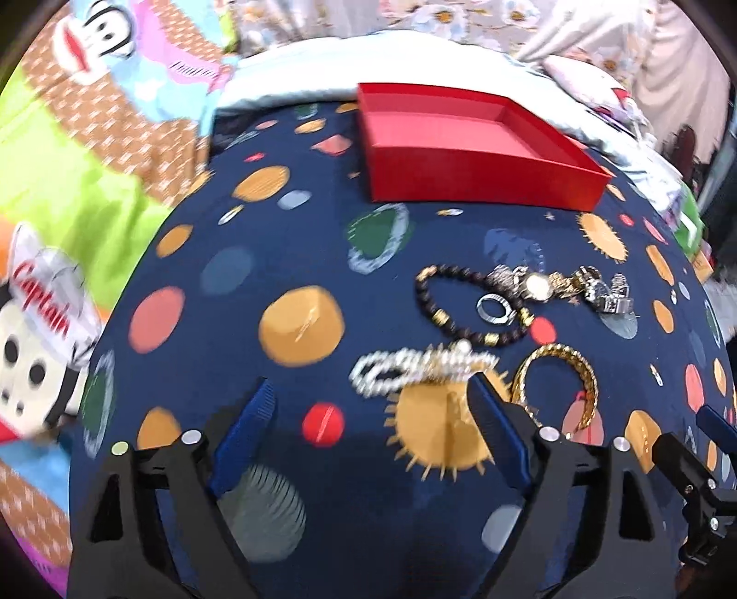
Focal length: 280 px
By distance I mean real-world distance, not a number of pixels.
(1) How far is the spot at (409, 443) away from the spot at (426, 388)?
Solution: Roughly 29 millimetres.
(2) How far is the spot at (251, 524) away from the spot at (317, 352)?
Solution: Roughly 97 millimetres.
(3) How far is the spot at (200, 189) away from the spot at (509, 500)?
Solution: Roughly 353 millimetres.
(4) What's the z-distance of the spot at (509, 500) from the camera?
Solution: It's 99 millimetres away.
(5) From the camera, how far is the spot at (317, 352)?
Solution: It's 145 millimetres away.
